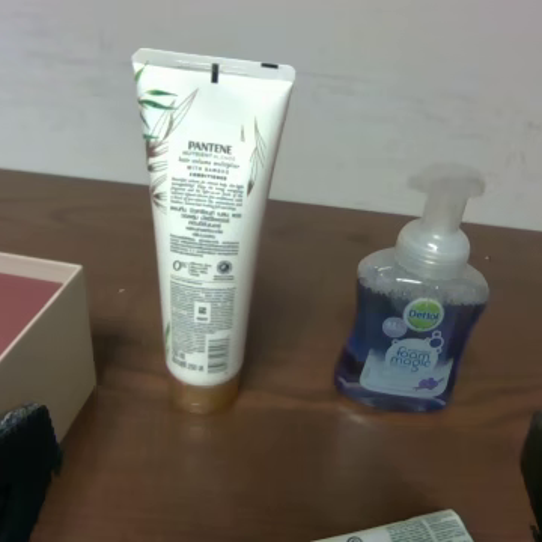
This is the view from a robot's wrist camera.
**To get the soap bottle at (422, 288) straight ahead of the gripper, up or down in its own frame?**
down

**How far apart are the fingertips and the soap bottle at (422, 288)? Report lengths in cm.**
20.4

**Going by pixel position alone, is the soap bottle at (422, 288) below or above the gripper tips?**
above

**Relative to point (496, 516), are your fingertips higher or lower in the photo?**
higher

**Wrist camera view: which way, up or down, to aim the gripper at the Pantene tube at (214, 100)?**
up

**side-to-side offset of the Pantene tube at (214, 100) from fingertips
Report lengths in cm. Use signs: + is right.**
-3.3

